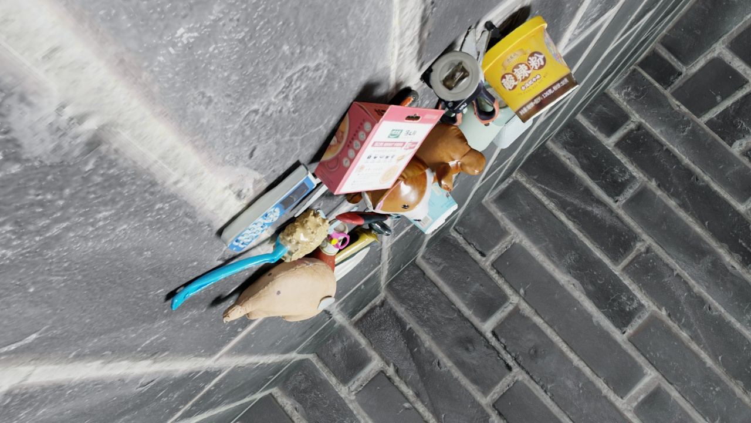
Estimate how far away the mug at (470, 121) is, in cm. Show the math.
Edges: (503, 100), (468, 142)
True span ≈ 9.2 cm
Span in pixels = √((503 − 468)² + (142 − 100)²) = 55 px
Focal length ≈ 540 px
Distance from the camera = focal length × true span / span in pixels = 540 × 9.2 / 55 = 90.3 cm
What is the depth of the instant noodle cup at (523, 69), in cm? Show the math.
Edges: (505, 36), (551, 105)
True span ≈ 12.2 cm
Span in pixels = √((551 − 505)² + (105 − 36)²) = 83 px
Distance from the camera = focal length × true span / span in pixels = 540 × 12.2 / 83 = 79.4 cm
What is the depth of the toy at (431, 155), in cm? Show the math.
Edges: (353, 204), (453, 125)
True span ≈ 19.7 cm
Span in pixels = √((453 − 353)² + (204 − 125)²) = 127 px
Distance from the camera = focal length × true span / span in pixels = 540 × 19.7 / 127 = 83.8 cm
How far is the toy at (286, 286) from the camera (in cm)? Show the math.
Edges: (223, 313), (336, 286)
True span ≈ 18.5 cm
Span in pixels = √((336 − 223)² + (313 − 286)²) = 116 px
Distance from the camera = focal length × true span / span in pixels = 540 × 18.5 / 116 = 86.1 cm
